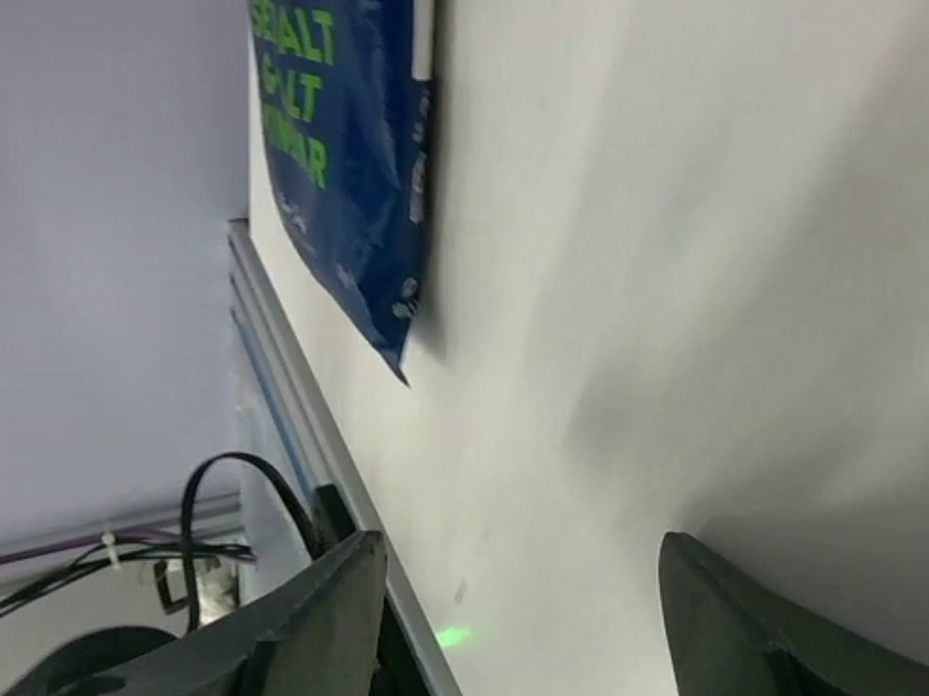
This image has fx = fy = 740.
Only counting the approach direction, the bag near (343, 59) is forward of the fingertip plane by 5 inches.
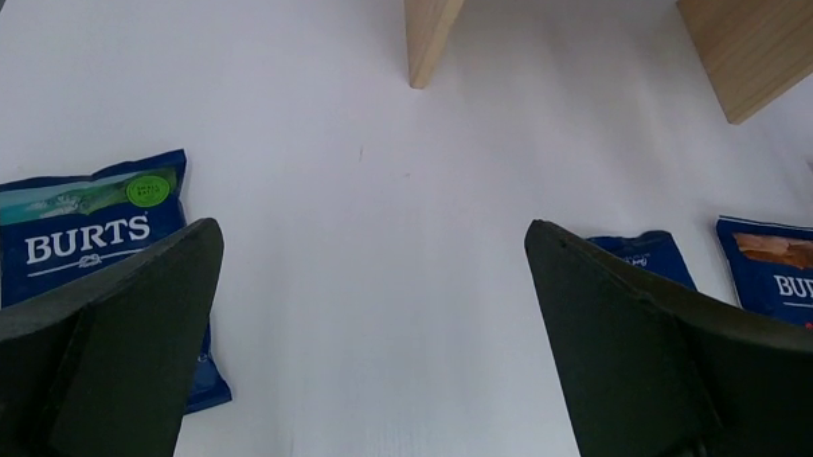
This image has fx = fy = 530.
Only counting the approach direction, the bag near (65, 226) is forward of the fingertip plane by 5 inches.
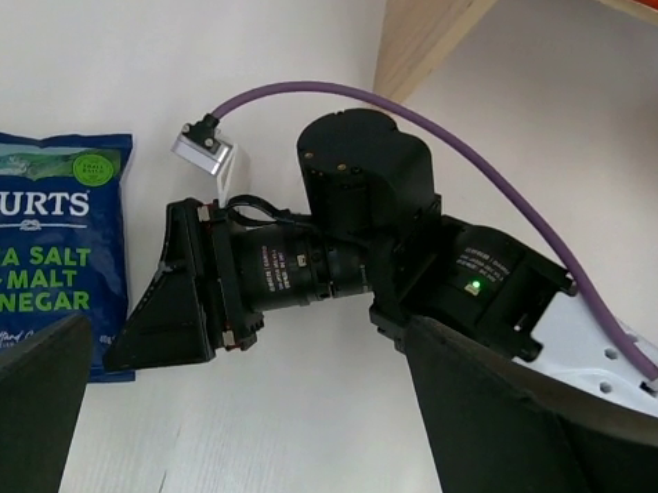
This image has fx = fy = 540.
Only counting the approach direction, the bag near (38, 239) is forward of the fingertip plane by 7 inches.
